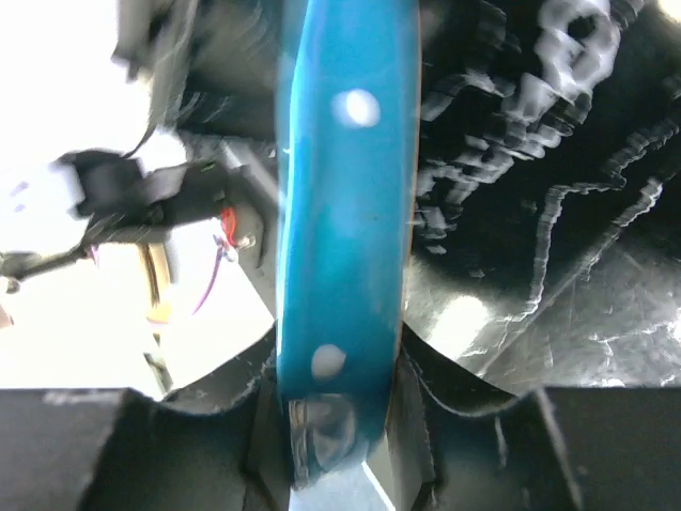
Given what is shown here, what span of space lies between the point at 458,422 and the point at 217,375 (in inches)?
2.31

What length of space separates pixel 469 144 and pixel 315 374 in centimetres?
14.7

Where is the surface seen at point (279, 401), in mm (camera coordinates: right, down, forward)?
(-12, 29, 84)

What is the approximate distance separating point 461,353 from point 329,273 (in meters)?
0.176

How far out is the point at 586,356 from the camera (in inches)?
6.99

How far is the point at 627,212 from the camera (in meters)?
0.151

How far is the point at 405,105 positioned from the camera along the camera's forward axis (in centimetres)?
8.4

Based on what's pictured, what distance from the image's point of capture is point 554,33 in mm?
154

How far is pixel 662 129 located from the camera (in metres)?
0.136

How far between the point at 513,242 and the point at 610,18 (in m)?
0.091

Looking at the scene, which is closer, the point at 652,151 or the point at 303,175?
the point at 303,175

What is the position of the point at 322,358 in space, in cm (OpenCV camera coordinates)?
(-0.4, 2.2, 9.1)

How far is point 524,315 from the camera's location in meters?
0.198

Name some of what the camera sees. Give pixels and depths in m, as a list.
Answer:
- blue plate [346, 191]: 0.084 m

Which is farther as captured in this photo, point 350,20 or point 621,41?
point 621,41

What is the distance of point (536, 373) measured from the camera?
0.659ft

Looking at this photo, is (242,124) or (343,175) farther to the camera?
(242,124)

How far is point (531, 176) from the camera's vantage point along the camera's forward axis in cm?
17.7
